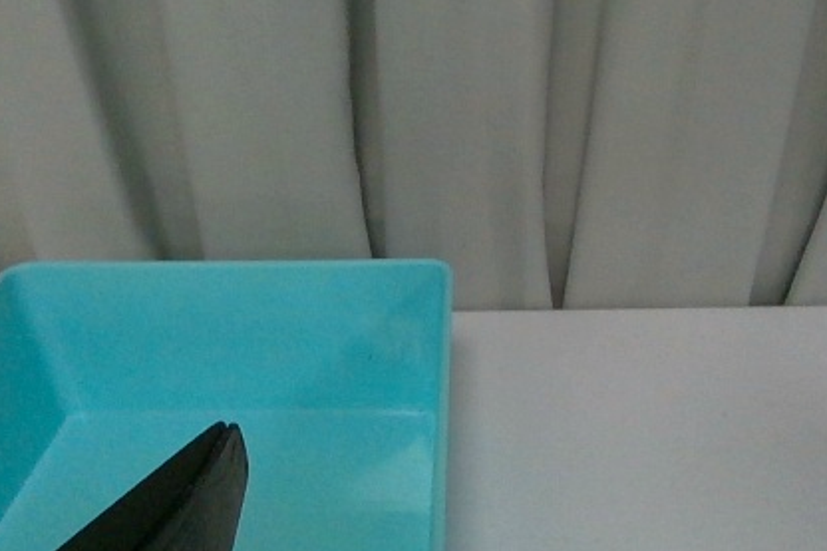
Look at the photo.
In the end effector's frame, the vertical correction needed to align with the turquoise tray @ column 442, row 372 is 0.15 m down.
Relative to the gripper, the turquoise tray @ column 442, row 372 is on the left.
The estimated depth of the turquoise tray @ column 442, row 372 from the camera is 0.35 m.
